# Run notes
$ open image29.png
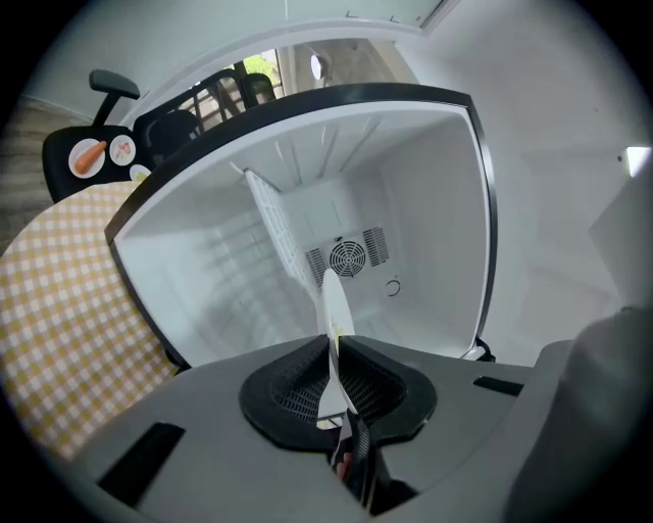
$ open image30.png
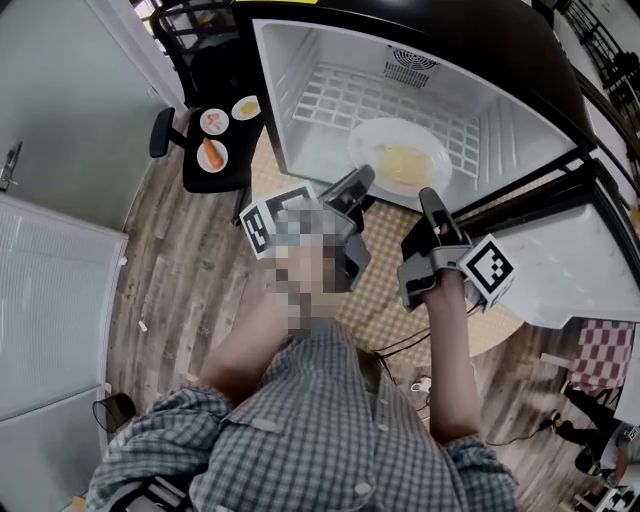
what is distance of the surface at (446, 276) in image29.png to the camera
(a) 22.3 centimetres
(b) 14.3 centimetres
a
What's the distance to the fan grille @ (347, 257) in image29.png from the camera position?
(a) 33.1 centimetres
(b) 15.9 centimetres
a
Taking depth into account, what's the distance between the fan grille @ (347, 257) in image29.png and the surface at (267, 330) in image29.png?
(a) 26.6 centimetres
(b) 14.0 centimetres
a
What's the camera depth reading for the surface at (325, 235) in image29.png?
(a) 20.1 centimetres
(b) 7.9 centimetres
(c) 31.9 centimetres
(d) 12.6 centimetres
c
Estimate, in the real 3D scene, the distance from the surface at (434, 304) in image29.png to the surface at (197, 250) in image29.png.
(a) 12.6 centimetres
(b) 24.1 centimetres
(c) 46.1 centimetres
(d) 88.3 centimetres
c
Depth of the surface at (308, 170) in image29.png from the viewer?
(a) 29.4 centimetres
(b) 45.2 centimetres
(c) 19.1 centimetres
c
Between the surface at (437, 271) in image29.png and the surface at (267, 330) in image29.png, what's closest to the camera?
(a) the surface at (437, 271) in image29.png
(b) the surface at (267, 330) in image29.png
a
